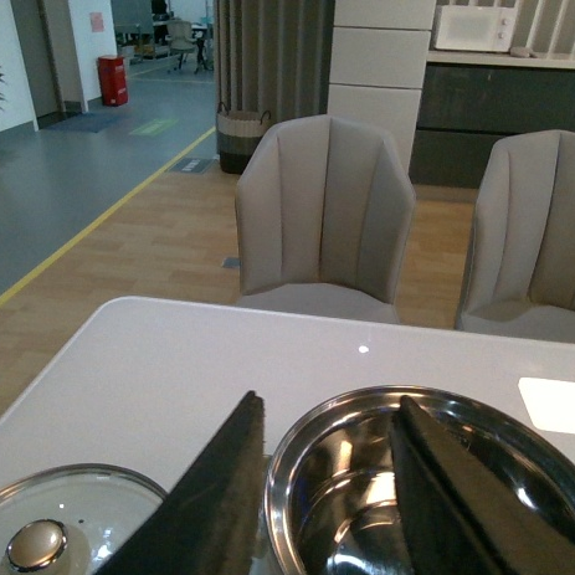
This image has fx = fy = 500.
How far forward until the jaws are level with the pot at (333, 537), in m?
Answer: about 0.186 m
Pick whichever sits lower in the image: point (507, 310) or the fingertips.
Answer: the fingertips
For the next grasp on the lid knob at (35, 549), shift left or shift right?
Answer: left
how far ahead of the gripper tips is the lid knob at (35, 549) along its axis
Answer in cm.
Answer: about 15.0 cm
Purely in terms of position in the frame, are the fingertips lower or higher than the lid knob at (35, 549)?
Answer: higher
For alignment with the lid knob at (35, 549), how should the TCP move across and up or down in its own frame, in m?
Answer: 0.193 m to the left, then 0.273 m down
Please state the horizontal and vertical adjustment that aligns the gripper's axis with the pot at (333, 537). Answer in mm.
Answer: 36 mm to the right, then 308 mm down
